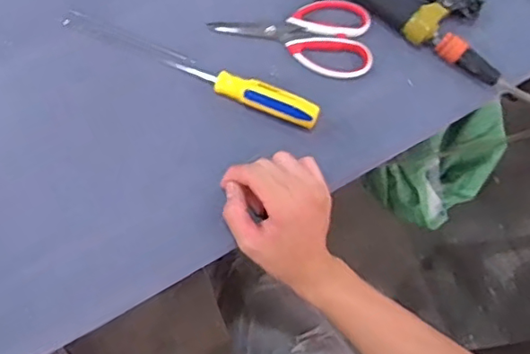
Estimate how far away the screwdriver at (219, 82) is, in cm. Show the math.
Edges: (65, 18), (318, 120)
Physical size parallel to the image plane: about 29.2 cm
Size in pixels = sqrt((318 - 65)^2 + (120 - 18)^2) = 273 px
Focal length: about 570 px
Distance = focal length * physical size / size in pixels = 570 * 29.2 / 273 = 61.0 cm
